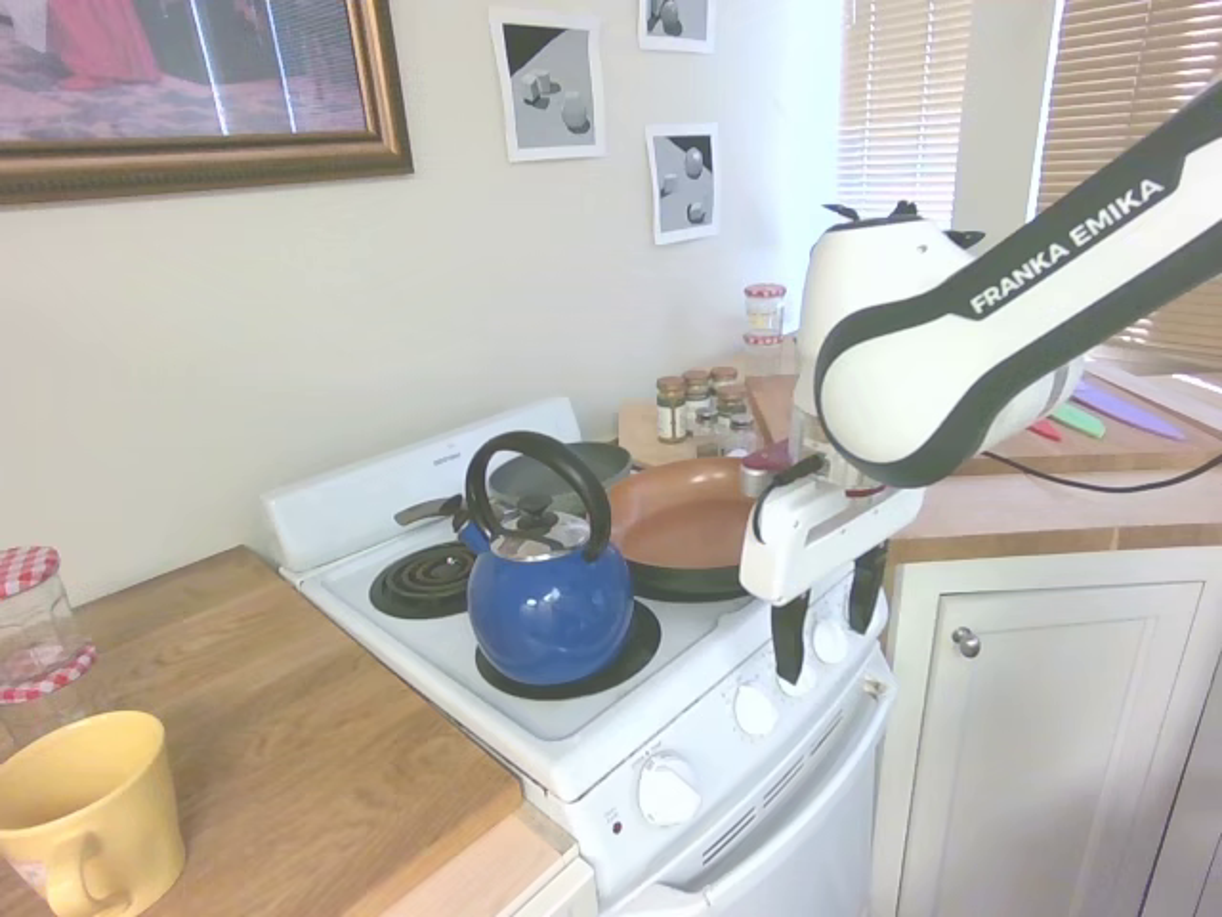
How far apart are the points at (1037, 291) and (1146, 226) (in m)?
0.04
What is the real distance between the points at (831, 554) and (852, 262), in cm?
21.2
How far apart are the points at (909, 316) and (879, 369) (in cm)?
3.0
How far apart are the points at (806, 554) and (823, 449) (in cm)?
7.6
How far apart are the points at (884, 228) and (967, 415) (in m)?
0.16
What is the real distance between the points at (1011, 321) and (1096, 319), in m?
0.03
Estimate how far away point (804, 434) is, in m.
0.54
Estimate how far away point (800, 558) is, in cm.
53.0
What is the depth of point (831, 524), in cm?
54.9
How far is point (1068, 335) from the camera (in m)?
0.33
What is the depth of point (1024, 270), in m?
0.33
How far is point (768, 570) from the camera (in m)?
0.52
